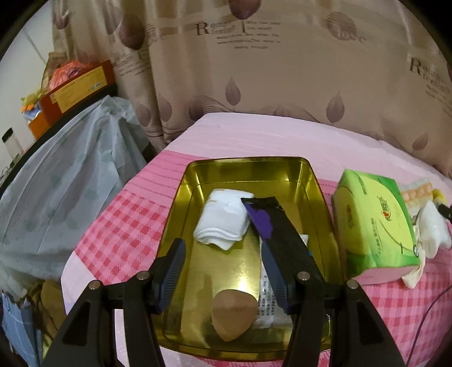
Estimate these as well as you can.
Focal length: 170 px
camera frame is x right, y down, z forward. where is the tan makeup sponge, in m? (0.010, 0.100, 0.127)
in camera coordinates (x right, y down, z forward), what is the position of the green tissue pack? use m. (0.133, 0.041, 0.115)
